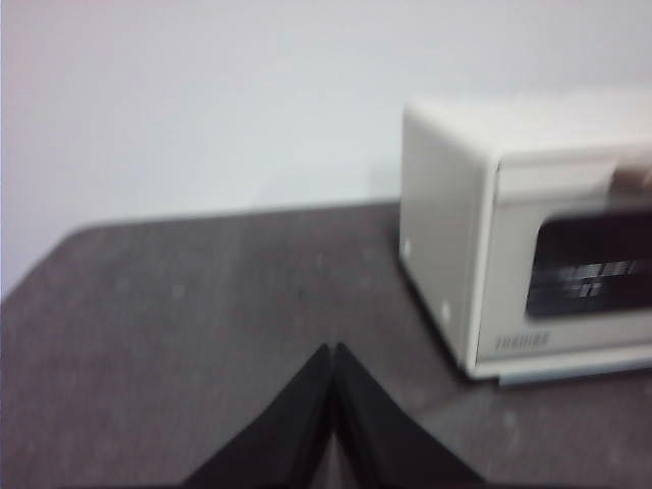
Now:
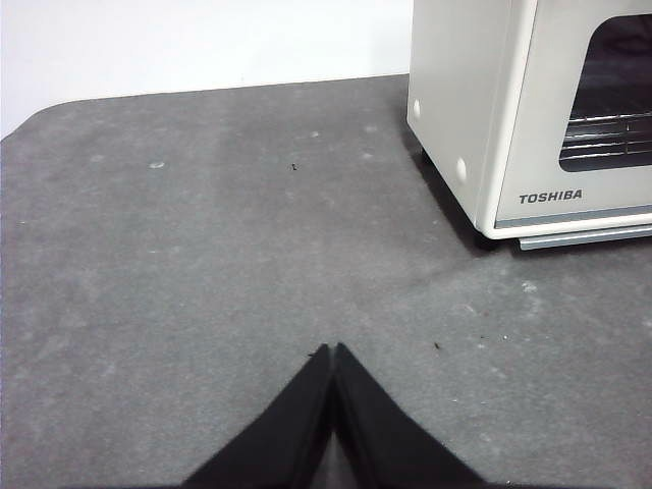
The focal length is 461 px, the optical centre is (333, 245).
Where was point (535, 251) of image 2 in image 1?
[512, 385]
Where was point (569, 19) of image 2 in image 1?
[521, 215]
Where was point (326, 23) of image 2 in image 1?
[328, 160]
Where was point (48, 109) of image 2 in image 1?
[78, 232]
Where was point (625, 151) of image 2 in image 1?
[578, 304]
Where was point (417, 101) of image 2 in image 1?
[408, 241]
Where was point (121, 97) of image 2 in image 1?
[145, 219]
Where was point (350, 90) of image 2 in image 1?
[349, 214]
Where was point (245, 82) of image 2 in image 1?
[255, 206]
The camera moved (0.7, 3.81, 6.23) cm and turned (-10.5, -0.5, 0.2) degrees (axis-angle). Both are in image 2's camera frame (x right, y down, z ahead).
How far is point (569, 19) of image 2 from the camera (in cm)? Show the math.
In image 1: (521, 215)
Lens distortion: small
With the camera's turn undone = (521, 215) rotated by (10.5, 0.5, -0.2) degrees = (531, 127)
Disparity in y = 127 − 19 = 108 px
Pixels from centre = 127 − 245 = -118 px
Depth = (focal length × move down − pixels from centre × move ahead) / disparity = (461 × 3.81 − (-118) × 6.23) / 108 = (1756.41 − (-735.14)) / 108 = 2491.55 / 108 = 23.1 cm
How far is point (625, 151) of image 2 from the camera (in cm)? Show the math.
In image 1: (578, 304)
Lens distortion: small
With the camera's turn undone = (578, 304) rotated by (10.5, 0.5, -0.2) degrees = (582, 218)
Disparity in y = 218 − 151 = 67 px
Pixels from centre = 218 − 245 = -27 px
Depth = (focal length × move down − pixels from centre × move ahead) / disparity = (461 × 3.81 − (-27) × 6.23) / 67 = (1756.41 − (-168.21)) / 67 = 1924.62 / 67 = 28.7 cm
